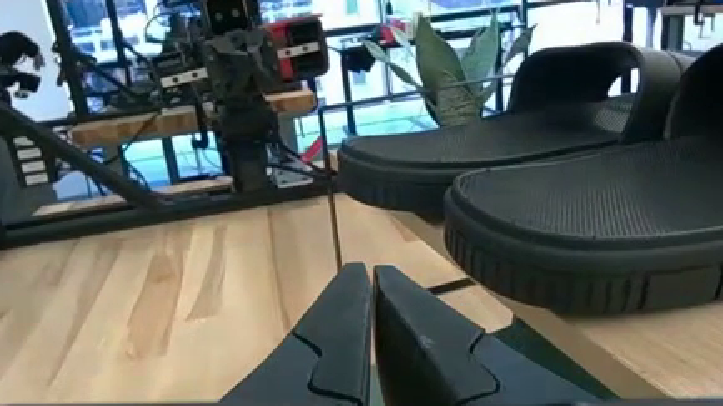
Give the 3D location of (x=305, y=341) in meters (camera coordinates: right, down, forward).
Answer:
(-0.008, 0.019, 0.073)

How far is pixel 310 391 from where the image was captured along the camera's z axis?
0.199 ft

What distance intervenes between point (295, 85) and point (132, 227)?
315 millimetres

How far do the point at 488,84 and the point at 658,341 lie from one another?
542mm

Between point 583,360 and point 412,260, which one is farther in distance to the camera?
point 412,260

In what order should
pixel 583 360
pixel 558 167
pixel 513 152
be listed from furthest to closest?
pixel 513 152 > pixel 558 167 > pixel 583 360

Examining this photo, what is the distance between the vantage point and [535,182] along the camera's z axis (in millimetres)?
213

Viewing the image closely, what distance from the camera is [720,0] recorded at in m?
2.859

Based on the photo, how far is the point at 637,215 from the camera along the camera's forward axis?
18.3 centimetres

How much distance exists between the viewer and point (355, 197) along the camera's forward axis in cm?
25.7

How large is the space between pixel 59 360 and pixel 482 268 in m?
0.413

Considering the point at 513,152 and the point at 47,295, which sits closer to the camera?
the point at 513,152

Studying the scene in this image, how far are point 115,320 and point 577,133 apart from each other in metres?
0.427

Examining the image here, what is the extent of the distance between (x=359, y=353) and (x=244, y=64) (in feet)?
1.627

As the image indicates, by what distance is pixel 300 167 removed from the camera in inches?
31.41

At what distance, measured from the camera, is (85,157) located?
707 mm

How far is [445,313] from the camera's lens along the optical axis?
3.30 inches

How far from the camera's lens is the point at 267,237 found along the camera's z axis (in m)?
0.653

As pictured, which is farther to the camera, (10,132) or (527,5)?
(527,5)

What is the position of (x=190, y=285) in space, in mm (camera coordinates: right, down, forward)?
(-176, 85, 552)

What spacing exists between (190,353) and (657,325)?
14.27 inches

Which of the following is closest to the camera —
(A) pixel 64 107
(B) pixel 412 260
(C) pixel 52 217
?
(B) pixel 412 260

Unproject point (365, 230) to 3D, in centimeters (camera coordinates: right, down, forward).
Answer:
(0.4, 3.2, 63.9)
